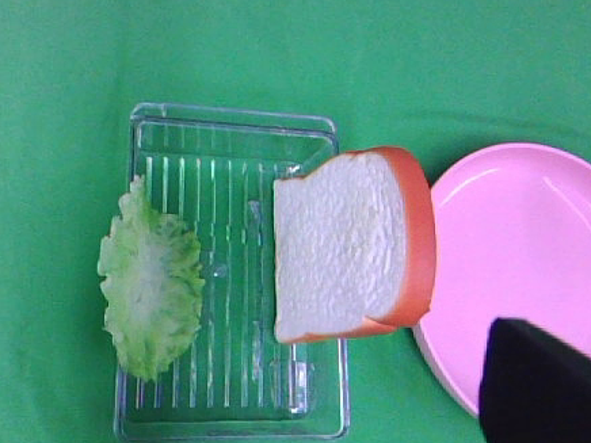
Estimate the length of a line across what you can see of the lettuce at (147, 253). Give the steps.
True span ≈ 11.6 cm
Opposite edges: (139, 176), (161, 371)
Span in pixels = √((161 − 139)² + (371 − 176)²) = 196 px
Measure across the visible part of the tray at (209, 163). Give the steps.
True span ≈ 20.8 cm
Opposite edges: (231, 110), (231, 438)
Span in pixels = 438 − 110 = 328 px
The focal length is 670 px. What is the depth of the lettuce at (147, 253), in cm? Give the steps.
Distance = focal length × true span / span in pixels = 670 × 11.6 / 196 = 39.7 cm
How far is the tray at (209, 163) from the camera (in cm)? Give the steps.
Distance = focal length × true span / span in pixels = 670 × 20.8 / 328 = 42.5 cm
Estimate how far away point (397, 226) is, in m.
0.333
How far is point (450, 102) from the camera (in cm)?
51.6
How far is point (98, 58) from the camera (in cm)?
45.8
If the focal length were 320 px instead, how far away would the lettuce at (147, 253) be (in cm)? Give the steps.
Distance = focal length × true span / span in pixels = 320 × 11.6 / 196 = 18.9 cm
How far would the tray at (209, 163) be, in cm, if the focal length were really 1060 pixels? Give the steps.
Distance = focal length × true span / span in pixels = 1060 × 20.8 / 328 = 67.2 cm
